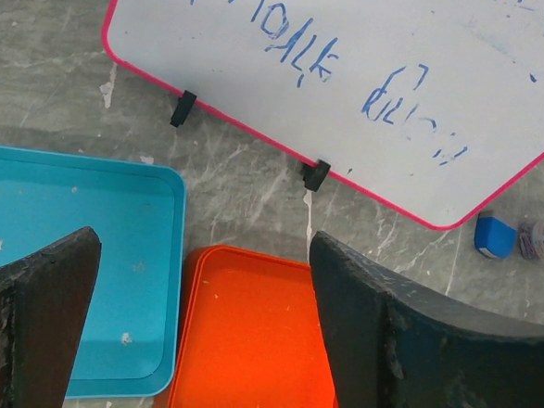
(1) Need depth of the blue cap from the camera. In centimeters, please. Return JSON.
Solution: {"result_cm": 49}
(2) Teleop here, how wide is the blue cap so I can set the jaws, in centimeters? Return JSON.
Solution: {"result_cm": 5}
